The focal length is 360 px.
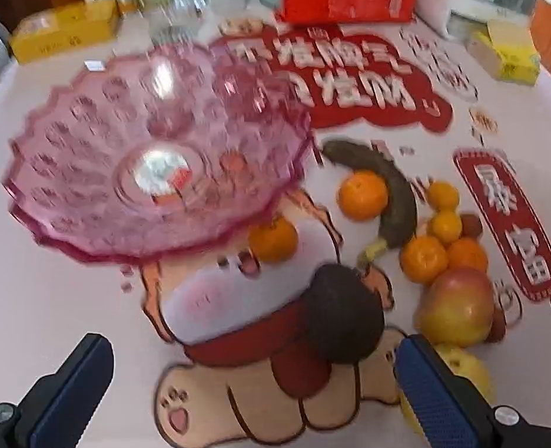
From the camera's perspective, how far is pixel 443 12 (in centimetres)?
56.0

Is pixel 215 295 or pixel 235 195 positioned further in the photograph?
pixel 235 195

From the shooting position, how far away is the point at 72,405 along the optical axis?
0.249 feet

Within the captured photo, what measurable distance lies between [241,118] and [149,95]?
0.112 meters

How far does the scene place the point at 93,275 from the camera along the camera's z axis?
0.918 feet

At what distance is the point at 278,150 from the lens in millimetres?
311

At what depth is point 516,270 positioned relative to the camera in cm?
32.3

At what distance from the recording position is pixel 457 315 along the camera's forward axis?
9.21 inches

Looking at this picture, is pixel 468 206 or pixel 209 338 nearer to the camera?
pixel 209 338

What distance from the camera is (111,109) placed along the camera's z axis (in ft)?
1.160

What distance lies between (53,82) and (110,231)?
12.85 inches

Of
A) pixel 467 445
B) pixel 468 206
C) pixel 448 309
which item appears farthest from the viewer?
pixel 468 206

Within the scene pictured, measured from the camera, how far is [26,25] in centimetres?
45.9

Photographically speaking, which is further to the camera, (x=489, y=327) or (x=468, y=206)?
(x=468, y=206)

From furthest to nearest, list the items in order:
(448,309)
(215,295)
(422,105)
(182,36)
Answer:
(182,36)
(422,105)
(215,295)
(448,309)

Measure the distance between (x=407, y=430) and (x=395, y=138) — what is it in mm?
314

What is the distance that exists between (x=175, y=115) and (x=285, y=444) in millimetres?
338

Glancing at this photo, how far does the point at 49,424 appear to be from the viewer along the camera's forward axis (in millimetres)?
63

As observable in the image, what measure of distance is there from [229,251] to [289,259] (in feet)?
0.167

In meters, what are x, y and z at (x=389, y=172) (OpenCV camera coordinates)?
(0.111, -0.050, 0.335)

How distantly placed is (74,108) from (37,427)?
13.90 inches

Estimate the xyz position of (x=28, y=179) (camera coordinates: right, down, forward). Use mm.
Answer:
(-215, -41, 263)

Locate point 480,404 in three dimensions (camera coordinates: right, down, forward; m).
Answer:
(0.053, 0.044, 0.073)
